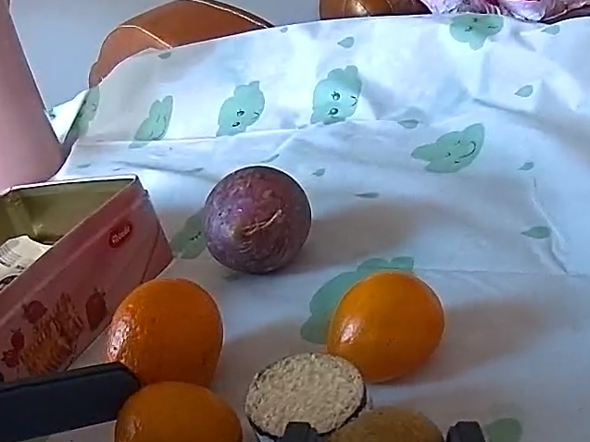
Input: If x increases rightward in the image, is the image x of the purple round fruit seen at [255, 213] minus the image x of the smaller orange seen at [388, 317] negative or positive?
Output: Negative.
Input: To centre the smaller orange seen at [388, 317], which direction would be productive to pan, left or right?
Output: Right.
